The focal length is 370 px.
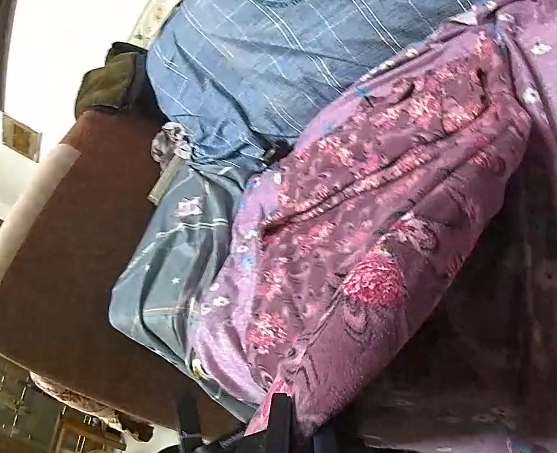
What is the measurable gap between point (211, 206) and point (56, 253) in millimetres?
429

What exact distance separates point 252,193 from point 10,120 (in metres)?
1.673

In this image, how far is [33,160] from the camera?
5.896 ft

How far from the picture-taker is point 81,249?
2.846 ft

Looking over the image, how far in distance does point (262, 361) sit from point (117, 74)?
1.034 m

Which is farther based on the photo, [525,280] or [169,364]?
[169,364]

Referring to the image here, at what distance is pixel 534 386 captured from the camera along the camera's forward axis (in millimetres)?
198

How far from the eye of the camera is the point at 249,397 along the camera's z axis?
0.501m

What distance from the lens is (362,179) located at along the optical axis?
444mm

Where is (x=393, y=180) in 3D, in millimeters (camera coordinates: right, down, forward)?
(128, -55, 399)

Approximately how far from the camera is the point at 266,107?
2.609 ft

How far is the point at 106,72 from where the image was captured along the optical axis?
1.045m

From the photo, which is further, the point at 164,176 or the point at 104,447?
the point at 104,447

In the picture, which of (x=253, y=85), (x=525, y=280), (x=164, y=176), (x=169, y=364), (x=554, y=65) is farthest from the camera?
(x=164, y=176)

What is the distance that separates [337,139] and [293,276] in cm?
22.6

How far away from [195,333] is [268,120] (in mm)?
483

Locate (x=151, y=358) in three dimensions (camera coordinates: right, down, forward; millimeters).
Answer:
(-340, 336, 884)

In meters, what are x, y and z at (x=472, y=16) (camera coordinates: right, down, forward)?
(0.282, -0.344, 0.443)

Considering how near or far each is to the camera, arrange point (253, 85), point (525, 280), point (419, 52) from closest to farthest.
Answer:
point (525, 280) → point (419, 52) → point (253, 85)

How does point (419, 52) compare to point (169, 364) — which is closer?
point (419, 52)

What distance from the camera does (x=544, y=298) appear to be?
0.675 feet

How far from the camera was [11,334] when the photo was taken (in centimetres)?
68.5

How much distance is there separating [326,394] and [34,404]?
2.868 metres
